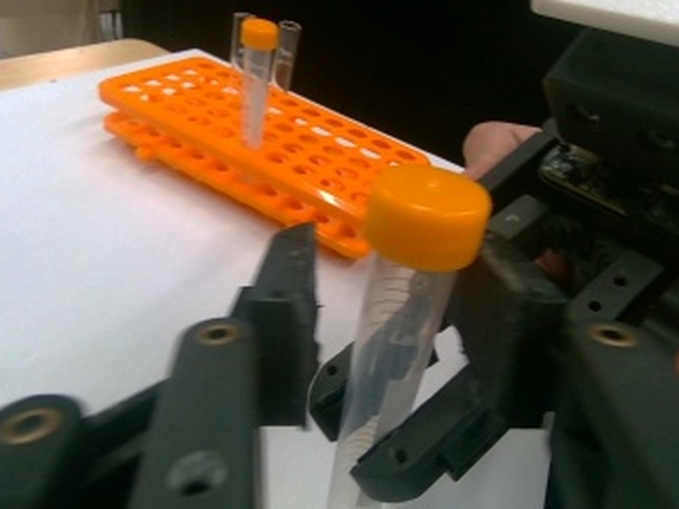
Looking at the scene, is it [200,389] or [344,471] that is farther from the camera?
[344,471]

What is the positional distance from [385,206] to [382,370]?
43 millimetres

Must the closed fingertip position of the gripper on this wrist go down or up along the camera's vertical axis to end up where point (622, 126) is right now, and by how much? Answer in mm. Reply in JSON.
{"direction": "up", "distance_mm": 31}

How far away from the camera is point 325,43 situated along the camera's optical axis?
1.12 metres

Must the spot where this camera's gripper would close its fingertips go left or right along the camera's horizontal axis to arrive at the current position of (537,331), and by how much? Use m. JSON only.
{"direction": "right", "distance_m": 0.022}

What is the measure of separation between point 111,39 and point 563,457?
75.33 inches

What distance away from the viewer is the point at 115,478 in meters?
0.06

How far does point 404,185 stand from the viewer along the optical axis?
0.07 metres

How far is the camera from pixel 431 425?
10.1cm

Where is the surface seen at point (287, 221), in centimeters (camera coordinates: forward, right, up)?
(32.0, -3.6, 2.3)

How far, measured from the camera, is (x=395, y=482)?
0.10 meters

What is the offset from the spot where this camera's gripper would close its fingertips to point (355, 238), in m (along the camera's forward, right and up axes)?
(0.204, 0.002, 0.013)

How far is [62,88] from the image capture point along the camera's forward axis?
1.382ft

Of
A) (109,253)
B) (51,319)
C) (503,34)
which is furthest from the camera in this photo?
(503,34)

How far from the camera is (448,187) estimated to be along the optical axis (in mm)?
72

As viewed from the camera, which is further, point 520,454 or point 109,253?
point 109,253

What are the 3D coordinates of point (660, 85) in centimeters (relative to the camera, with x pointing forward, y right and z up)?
(9.5, 6.6, 3.5)

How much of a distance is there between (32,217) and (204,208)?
107mm

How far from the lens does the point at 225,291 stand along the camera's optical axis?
0.28 metres

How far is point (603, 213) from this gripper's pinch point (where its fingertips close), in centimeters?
6.4

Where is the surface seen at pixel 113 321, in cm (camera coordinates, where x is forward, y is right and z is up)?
(24.5, -12.1, -3.6)

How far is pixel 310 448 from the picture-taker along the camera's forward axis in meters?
0.22

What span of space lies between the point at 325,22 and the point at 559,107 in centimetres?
111.5

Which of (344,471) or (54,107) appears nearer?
(344,471)

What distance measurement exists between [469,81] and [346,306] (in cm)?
83.4

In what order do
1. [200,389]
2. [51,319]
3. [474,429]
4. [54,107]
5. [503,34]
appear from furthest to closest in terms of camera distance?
[503,34] → [54,107] → [51,319] → [474,429] → [200,389]

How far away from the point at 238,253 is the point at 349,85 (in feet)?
3.06
